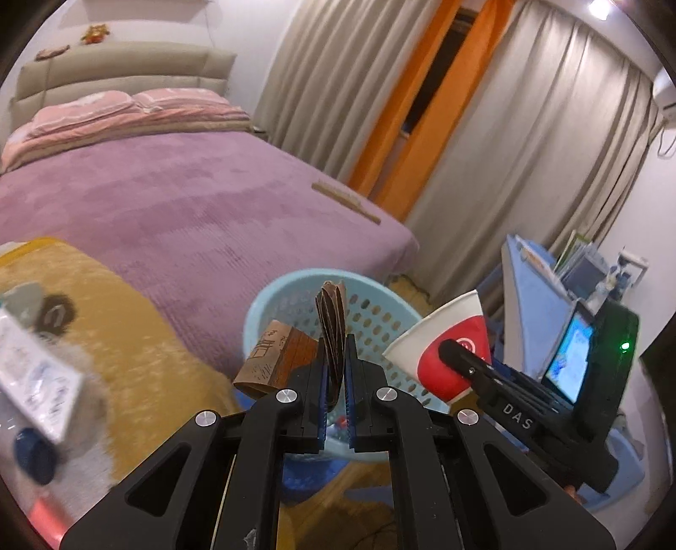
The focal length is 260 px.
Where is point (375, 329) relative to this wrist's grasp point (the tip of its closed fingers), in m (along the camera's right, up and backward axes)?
(0.060, -0.044, -0.282)

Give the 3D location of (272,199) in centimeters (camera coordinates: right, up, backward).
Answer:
(-22.7, 27.4, -84.2)

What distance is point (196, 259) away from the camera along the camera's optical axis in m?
0.505

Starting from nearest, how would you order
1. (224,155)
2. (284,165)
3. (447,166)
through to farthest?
1. (224,155)
2. (284,165)
3. (447,166)

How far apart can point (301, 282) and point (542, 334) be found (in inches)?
22.67

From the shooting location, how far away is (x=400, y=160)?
1572 millimetres

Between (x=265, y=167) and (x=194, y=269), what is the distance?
771 millimetres

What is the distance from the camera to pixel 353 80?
1465 mm

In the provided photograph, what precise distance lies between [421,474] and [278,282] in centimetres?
28.1

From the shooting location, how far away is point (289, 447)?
66 mm

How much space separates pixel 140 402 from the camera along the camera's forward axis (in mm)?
127

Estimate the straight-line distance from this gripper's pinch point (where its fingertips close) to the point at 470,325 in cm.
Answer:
12.7

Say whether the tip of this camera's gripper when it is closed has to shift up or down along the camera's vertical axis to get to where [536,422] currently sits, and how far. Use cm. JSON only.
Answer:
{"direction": "down", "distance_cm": 4.2}

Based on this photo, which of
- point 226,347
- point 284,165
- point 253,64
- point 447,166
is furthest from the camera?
point 253,64

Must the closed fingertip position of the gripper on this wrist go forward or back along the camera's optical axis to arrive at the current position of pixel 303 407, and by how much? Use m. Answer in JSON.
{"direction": "back", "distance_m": 0.055}

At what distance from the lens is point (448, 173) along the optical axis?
1411mm

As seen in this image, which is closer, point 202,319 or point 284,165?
point 202,319

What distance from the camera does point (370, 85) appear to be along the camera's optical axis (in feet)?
4.658

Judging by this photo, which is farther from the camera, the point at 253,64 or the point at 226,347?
the point at 253,64

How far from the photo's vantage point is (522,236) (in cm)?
128.1

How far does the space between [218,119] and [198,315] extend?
1470 millimetres

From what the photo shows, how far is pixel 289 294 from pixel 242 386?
207 mm

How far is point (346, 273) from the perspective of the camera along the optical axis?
378 millimetres

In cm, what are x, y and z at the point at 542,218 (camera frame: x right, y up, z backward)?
(121.7, 37.0, -116.5)

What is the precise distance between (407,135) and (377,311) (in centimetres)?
156.0

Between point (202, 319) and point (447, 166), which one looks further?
point (447, 166)

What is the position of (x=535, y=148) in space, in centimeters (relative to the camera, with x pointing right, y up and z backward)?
(112.8, 75.4, -102.3)
